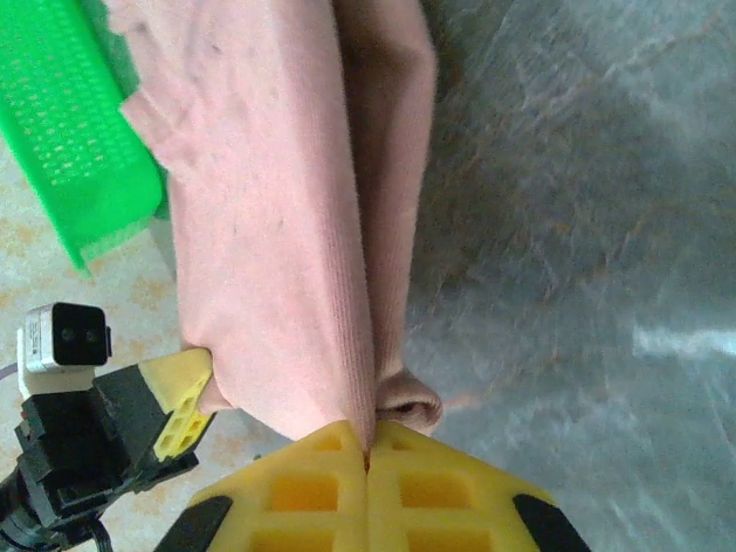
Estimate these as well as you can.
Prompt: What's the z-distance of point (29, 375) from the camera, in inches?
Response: 10.7 inches

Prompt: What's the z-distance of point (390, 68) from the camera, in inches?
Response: 4.4 inches

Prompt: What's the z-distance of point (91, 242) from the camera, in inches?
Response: 15.5 inches

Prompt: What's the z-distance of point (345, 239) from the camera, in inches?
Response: 3.5 inches

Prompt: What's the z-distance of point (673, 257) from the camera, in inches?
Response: 3.6 inches

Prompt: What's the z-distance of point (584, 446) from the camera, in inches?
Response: 5.3 inches

